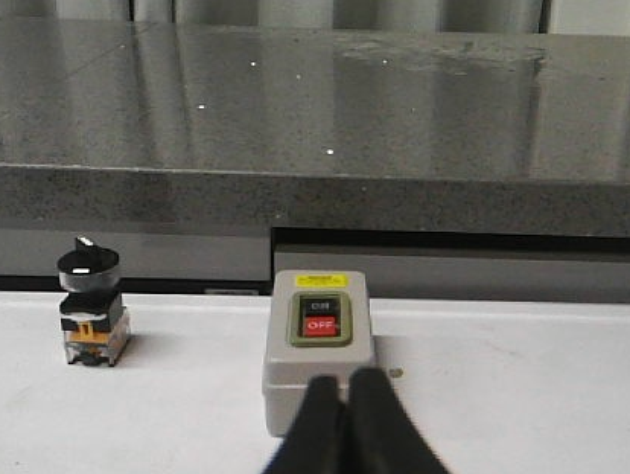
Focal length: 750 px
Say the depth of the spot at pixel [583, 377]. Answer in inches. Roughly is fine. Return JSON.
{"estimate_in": 18}
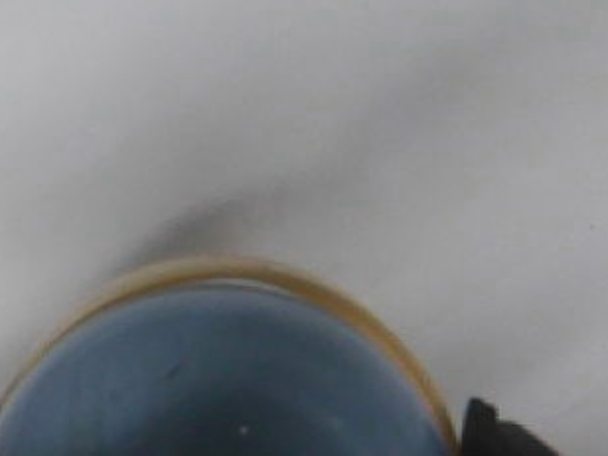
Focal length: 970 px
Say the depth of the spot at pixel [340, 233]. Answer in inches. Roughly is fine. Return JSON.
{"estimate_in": 8}
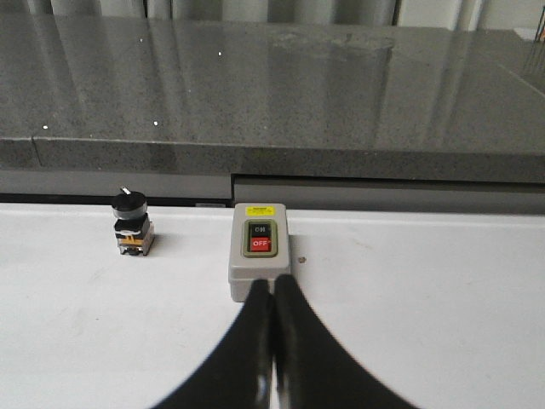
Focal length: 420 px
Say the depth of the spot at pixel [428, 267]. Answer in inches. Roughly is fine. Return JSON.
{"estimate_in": 18}
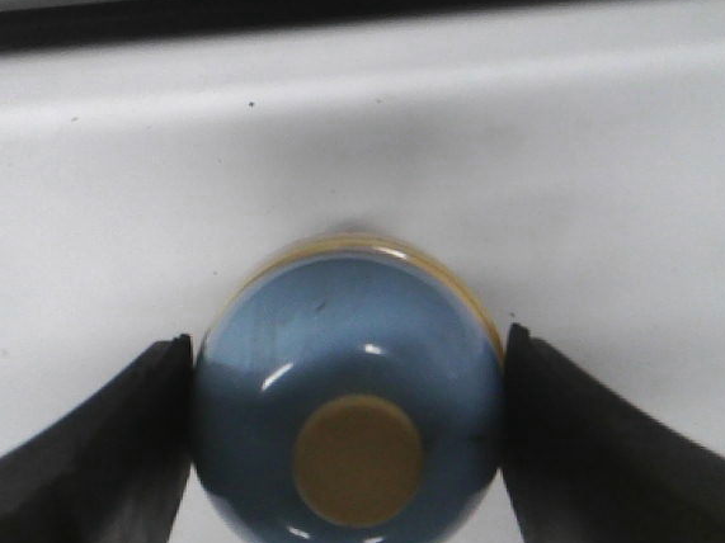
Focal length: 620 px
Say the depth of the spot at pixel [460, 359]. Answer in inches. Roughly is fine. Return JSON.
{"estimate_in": 4}
